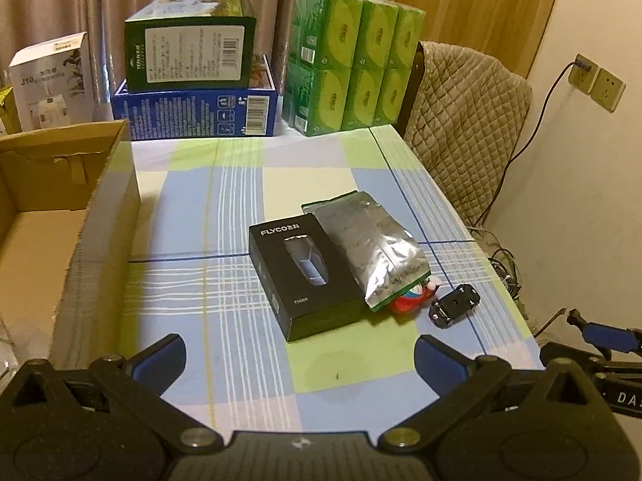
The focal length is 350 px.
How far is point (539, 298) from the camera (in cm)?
84.2
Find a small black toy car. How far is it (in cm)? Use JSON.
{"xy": [455, 305], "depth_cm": 36.9}
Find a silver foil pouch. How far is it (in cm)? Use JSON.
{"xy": [369, 247], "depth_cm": 36.6}
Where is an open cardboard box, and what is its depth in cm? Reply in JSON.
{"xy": [21, 247], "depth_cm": 34.8}
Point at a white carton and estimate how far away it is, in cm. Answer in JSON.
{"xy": [53, 84], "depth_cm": 41.7}
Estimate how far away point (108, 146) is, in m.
0.352
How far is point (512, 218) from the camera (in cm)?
92.7
